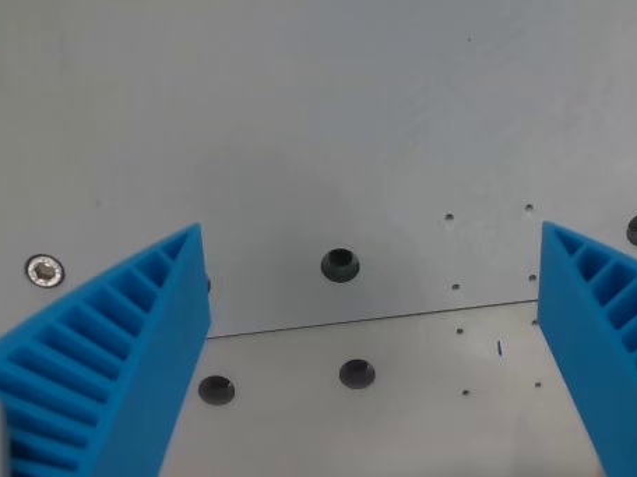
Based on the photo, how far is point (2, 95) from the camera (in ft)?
1.195

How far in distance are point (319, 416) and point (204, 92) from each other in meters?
0.171

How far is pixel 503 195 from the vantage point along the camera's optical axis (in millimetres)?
374

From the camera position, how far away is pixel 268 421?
16.87 inches

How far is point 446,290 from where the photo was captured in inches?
15.53

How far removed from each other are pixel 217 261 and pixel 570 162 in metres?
0.165

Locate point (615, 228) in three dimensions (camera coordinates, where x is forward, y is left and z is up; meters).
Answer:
(0.378, -0.134, 0.005)

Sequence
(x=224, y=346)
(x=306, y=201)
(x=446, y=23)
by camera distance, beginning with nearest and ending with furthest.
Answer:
1. (x=446, y=23)
2. (x=306, y=201)
3. (x=224, y=346)

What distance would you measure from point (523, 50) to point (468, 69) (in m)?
0.023

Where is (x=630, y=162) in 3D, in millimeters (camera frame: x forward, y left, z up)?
(365, -136, 33)

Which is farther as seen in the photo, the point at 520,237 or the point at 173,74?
the point at 520,237

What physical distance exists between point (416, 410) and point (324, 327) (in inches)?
2.62

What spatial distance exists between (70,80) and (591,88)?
0.217 metres

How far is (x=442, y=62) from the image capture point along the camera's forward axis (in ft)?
1.150

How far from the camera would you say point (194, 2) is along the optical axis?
0.345 meters

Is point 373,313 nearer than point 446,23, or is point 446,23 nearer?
point 446,23

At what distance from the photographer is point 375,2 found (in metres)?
0.342

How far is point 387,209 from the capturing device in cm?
37.9

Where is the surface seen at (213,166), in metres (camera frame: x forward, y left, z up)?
(0.373, 0.046, 0.031)

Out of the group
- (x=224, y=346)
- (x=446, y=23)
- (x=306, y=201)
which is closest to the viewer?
(x=446, y=23)

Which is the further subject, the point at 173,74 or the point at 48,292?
the point at 48,292

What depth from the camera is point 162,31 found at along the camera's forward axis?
0.351 m

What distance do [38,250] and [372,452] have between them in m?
0.191
